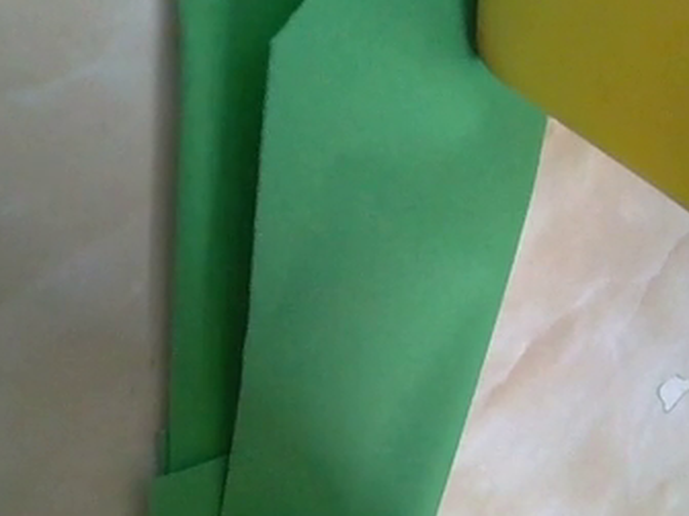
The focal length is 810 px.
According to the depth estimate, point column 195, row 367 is 3.2 in from the camera.
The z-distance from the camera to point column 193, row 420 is 3.2 in.
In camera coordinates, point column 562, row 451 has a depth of 5.0 in.
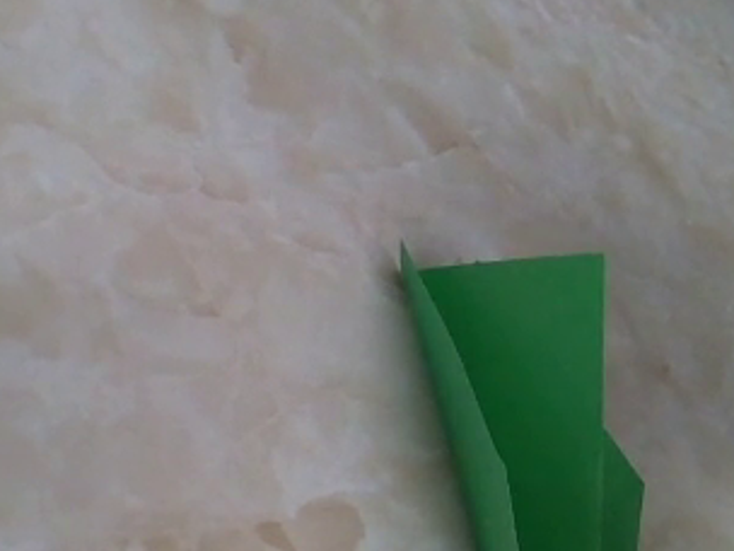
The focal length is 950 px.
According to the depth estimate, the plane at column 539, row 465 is 12.0 in from the camera.
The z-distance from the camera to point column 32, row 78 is 11.1 in.
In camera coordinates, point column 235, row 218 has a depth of 12.3 in.
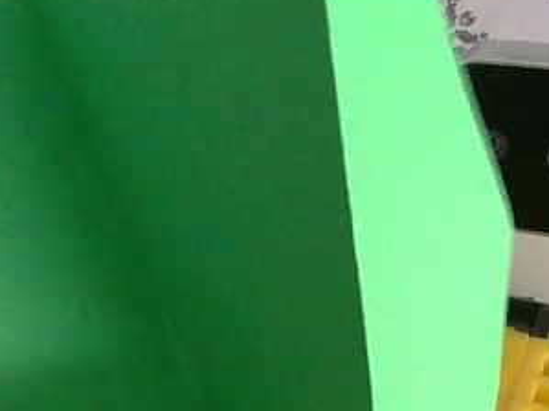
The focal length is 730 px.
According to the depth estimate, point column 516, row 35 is 27.5 in from the camera.
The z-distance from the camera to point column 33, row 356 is 4.3 in.
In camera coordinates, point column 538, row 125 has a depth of 6.8 in.
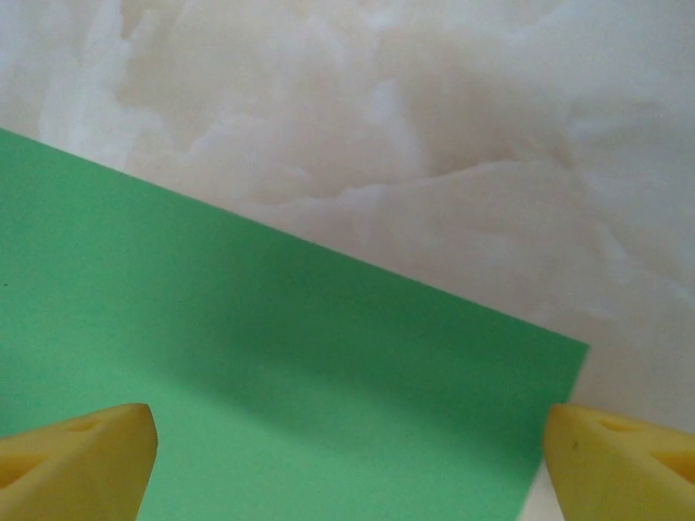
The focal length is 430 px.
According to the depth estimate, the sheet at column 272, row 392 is 4.4 in from the camera.
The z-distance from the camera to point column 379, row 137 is 4.1 in.
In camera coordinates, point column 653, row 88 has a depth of 3.6 in.
